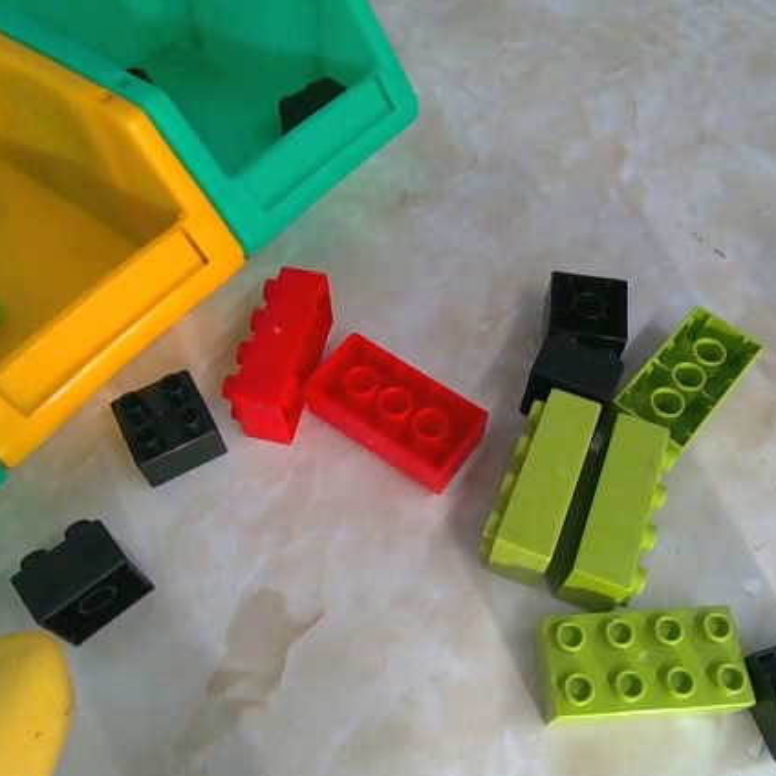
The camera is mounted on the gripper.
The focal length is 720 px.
Question: If this photo were printed mirror-reversed across a two-page spread, which page would the lime brick at (667, 663) be on, left or right?
Answer: left

Question: To drag the lime brick at (667, 663) away from the small red lego at (374, 398), should I pull it leftward in the picture?
Answer: no

